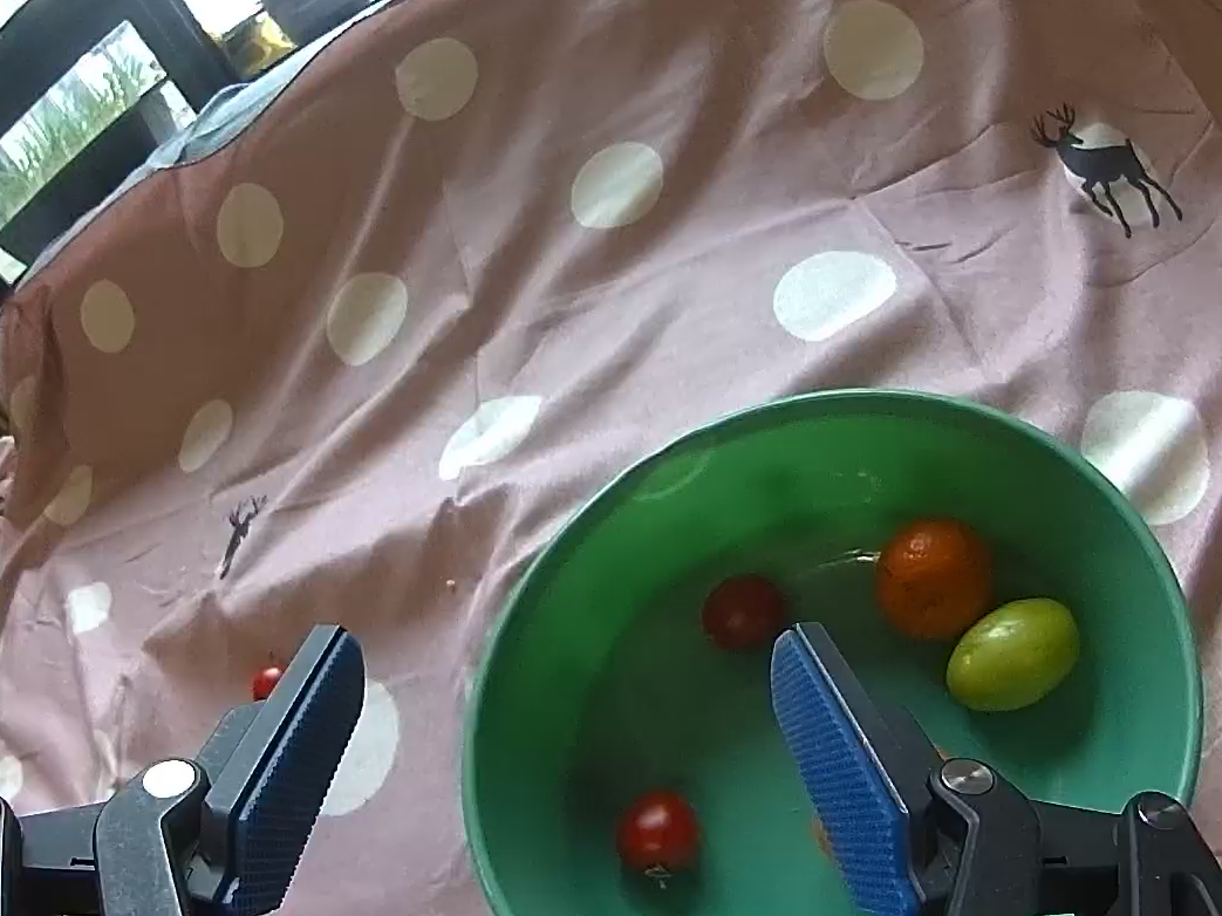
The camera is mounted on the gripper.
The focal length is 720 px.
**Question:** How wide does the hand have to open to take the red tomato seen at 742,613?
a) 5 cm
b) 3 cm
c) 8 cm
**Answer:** b

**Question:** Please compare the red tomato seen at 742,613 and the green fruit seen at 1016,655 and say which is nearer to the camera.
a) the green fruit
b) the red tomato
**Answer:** a

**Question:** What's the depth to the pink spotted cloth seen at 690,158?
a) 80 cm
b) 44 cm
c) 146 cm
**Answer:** b

